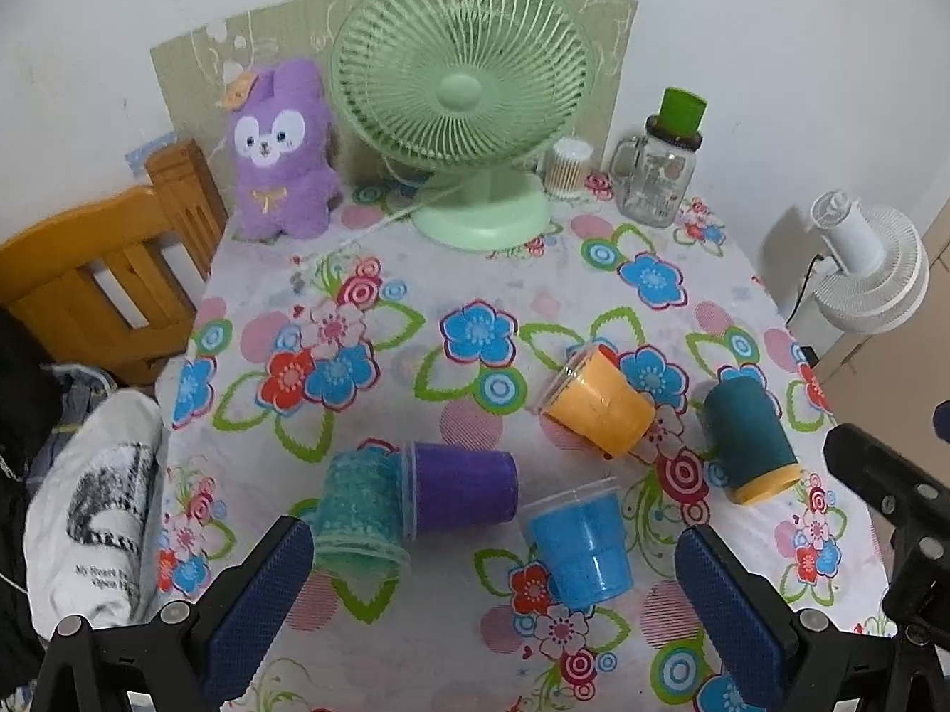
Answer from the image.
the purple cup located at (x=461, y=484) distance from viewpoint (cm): 28.7
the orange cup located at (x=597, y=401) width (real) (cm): 8.2
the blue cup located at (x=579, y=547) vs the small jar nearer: blue cup
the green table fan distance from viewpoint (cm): 26.9
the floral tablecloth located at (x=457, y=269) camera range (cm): 46.6
